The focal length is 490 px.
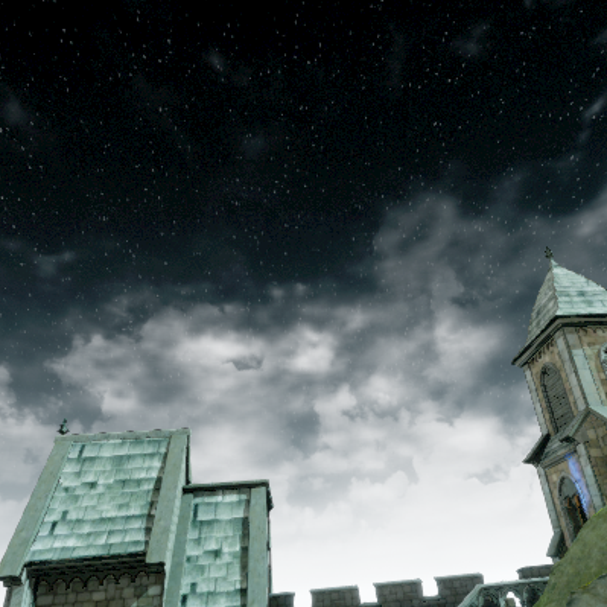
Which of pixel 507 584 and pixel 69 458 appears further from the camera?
pixel 69 458

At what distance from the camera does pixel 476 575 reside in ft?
75.0

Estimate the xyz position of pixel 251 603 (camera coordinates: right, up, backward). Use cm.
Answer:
(-181, -1079, -1673)

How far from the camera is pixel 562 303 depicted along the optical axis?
84.4 ft

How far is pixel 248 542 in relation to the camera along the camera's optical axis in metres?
18.7

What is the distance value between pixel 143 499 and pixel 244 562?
4.63 metres

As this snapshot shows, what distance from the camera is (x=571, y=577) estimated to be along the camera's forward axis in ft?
29.0

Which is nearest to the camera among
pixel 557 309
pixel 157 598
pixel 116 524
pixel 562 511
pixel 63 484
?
pixel 157 598

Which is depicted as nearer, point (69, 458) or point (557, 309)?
point (69, 458)

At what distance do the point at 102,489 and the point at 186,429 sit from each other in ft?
13.1

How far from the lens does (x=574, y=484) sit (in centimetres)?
2201

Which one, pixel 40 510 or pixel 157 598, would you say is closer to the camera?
pixel 157 598

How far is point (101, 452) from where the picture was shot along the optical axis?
21023mm

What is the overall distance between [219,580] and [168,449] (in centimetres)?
588

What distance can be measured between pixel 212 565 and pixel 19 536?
6.88 m

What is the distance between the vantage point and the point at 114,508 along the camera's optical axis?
61.6 feet

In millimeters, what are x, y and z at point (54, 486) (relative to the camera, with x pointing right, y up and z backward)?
(-9749, -7329, -19527)

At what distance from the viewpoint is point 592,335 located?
24117 millimetres

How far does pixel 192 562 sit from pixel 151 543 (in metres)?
2.05

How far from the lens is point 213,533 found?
63.1 ft

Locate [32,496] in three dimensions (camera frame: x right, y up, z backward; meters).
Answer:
(-10.34, -7.57, -19.10)

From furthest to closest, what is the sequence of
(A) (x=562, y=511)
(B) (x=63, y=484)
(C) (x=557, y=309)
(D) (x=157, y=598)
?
(C) (x=557, y=309) → (A) (x=562, y=511) → (B) (x=63, y=484) → (D) (x=157, y=598)

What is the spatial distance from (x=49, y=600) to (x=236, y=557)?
6367 mm
